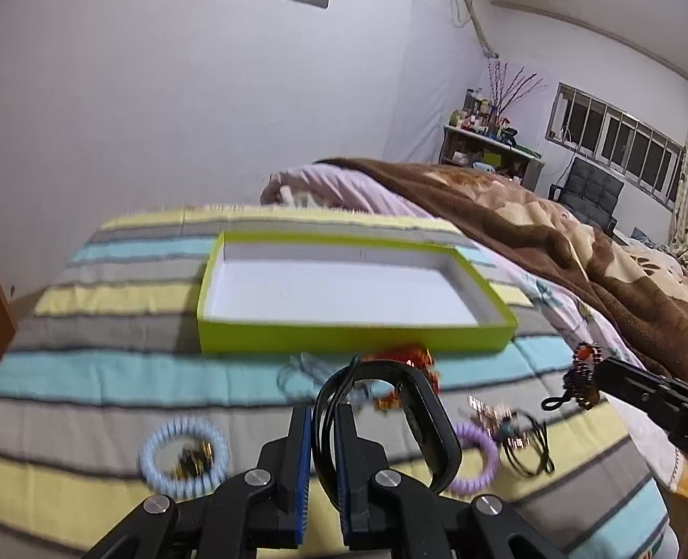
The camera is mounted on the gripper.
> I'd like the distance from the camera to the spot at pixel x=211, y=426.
0.174 metres.
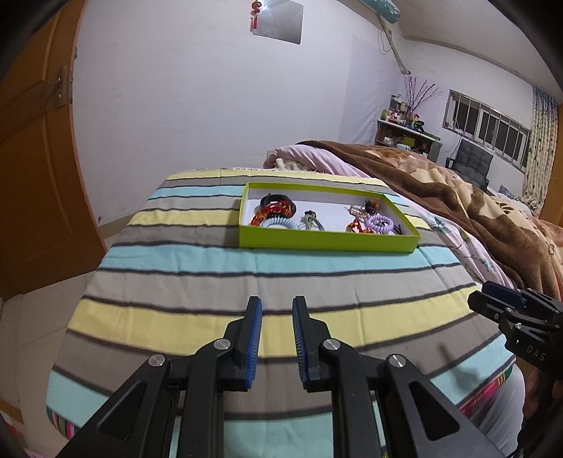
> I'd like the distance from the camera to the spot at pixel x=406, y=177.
0.702 metres.
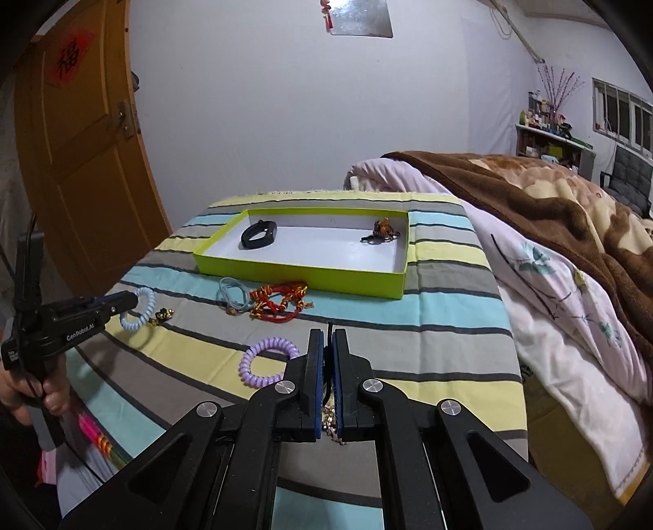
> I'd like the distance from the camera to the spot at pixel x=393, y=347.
0.207 metres.
